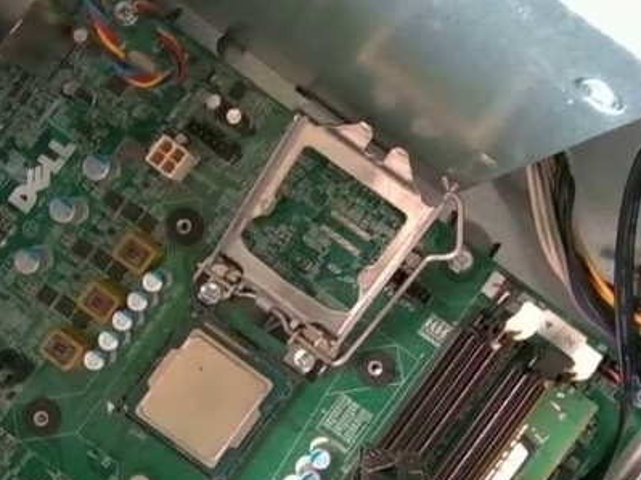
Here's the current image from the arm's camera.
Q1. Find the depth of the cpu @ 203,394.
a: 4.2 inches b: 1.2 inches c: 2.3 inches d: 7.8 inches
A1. d

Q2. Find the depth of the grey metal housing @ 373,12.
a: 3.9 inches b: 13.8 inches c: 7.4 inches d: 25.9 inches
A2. a

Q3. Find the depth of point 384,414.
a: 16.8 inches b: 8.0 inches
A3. b

